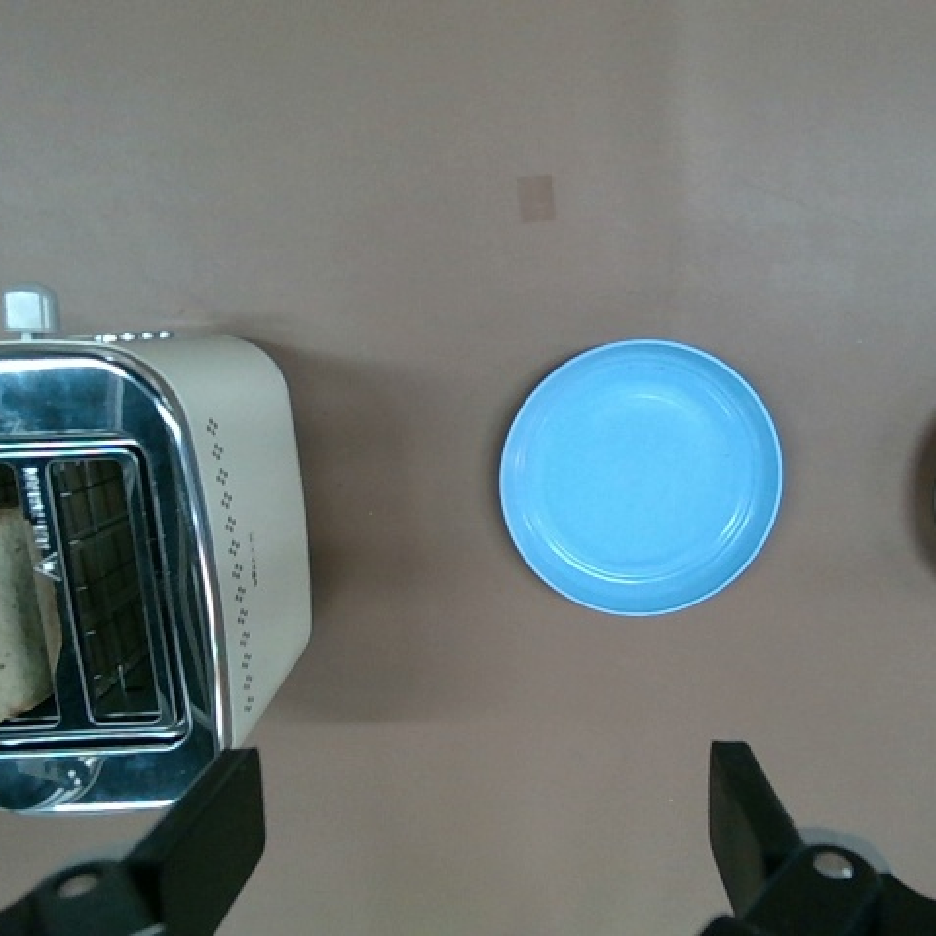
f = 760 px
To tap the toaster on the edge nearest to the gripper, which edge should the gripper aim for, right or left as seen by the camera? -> right
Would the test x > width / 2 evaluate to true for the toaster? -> no
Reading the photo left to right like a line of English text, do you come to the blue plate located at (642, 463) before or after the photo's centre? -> after
